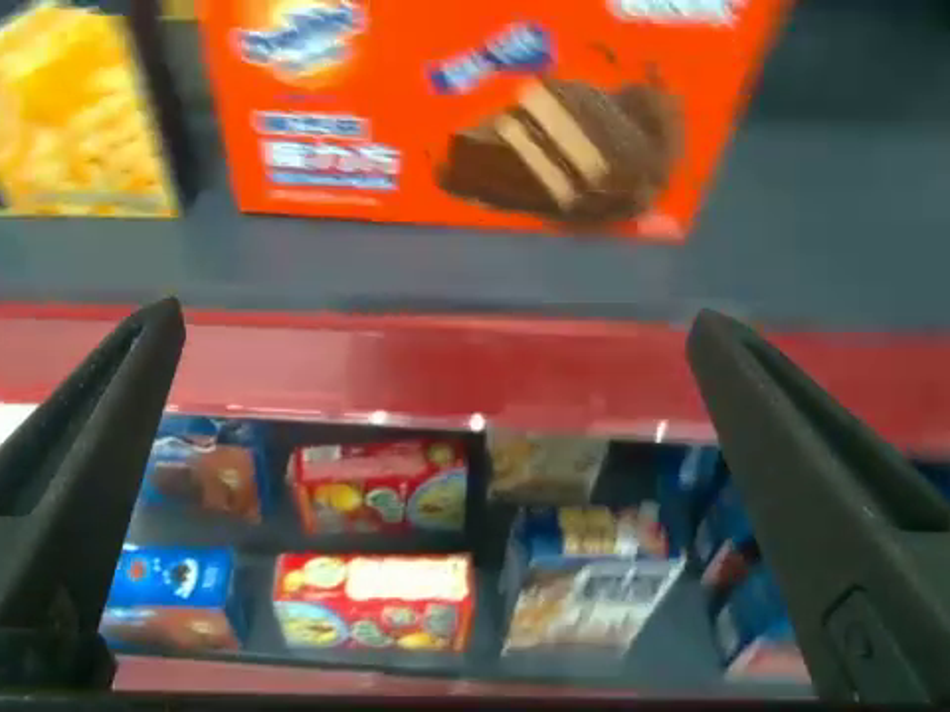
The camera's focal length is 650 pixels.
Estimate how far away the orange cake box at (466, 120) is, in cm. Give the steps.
Actual span ≈ 16.8 cm
Opposite edges: (220, 120), (737, 120)
Span in pixels = 737 - 220 = 517 px
Distance = focal length * actual span / span in pixels = 650 * 16.8 / 517 = 21.1 cm
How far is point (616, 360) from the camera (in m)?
0.210
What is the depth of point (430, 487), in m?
0.518
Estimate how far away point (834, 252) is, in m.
0.228
